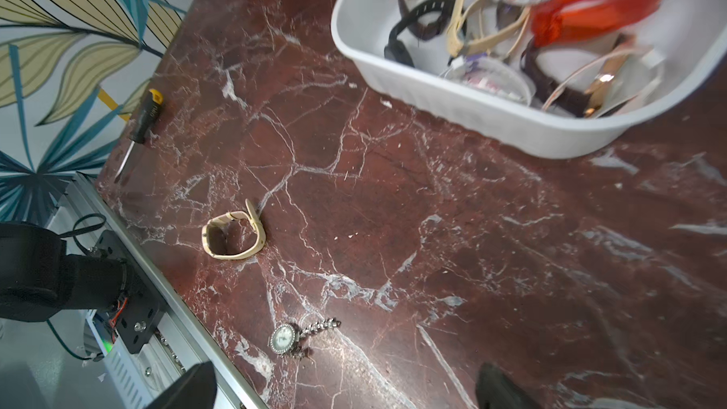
Distance from the fingertips to the beige-strapped watch at pixel (212,229): 26.7 cm.
The small silver watch at pixel (287,335) is positioned to the gripper's left.
Only counting the approach direction, the small silver watch at pixel (287,335) is forward of the fingertip plane by 12.0 cm.
